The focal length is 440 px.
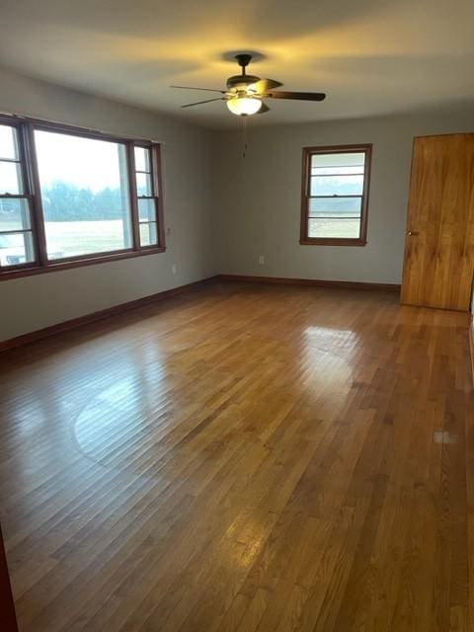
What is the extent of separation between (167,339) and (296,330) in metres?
1.42

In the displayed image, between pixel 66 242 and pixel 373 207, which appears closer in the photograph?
pixel 66 242

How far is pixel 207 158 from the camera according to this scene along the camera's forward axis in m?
7.57

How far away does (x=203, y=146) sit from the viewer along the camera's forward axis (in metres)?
7.39

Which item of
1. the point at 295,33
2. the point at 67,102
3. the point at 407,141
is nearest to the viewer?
the point at 295,33

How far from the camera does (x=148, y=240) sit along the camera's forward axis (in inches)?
248

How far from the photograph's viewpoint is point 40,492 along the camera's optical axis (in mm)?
2180

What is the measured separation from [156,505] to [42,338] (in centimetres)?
309

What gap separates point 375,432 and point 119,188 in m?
4.49

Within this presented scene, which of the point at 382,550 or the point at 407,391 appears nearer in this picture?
the point at 382,550

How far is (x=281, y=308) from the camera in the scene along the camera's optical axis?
19.4 feet

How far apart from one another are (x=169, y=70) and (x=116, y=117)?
61.2 inches

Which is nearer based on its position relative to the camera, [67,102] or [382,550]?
[382,550]

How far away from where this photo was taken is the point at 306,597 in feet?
5.21

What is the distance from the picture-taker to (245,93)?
3.67m

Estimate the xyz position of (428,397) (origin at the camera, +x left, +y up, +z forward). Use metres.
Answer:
(-1.39, -0.59, 3.20)

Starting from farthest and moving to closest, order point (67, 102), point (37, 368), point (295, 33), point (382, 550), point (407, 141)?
point (407, 141)
point (67, 102)
point (37, 368)
point (295, 33)
point (382, 550)

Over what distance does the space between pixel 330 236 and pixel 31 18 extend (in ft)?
17.2

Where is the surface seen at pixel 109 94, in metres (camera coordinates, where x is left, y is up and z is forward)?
(1.41, 2.44, 4.87)

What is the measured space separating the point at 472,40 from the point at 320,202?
153 inches

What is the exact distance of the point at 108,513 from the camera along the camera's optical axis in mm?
2021

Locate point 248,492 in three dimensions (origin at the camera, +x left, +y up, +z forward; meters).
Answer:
(-0.06, -0.87, 2.17)

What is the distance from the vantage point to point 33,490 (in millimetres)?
2195
